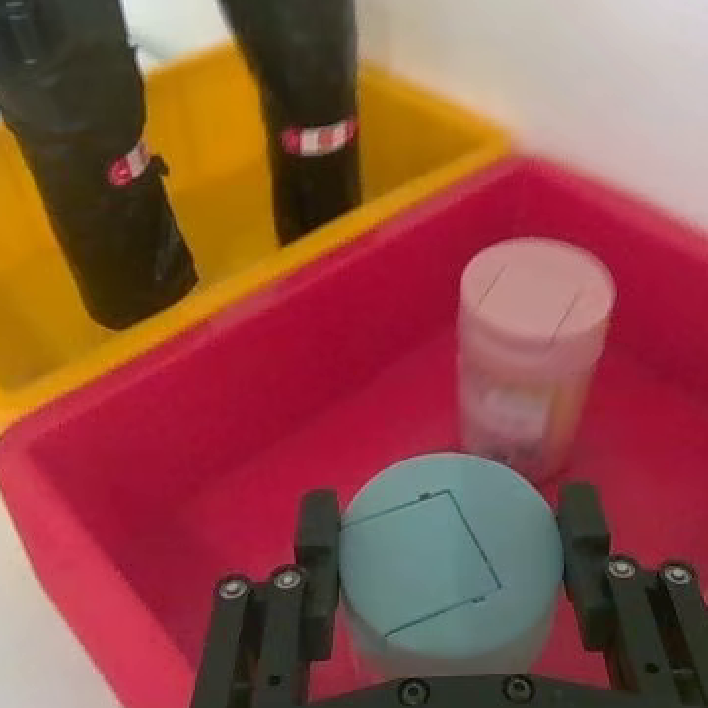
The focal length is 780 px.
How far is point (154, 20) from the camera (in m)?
0.53
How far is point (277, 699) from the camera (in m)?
0.11
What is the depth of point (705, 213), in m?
0.30
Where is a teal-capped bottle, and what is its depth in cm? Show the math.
Pixel: (446, 582)
Endpoints: (340, 565), (563, 565)
Size in pixels = 563 - 340 = 223 px
Physical size ≈ 4.3 cm
Distance from the camera = focal length * physical size / size in pixels = 780 * 4.3 / 223 = 15.0 cm
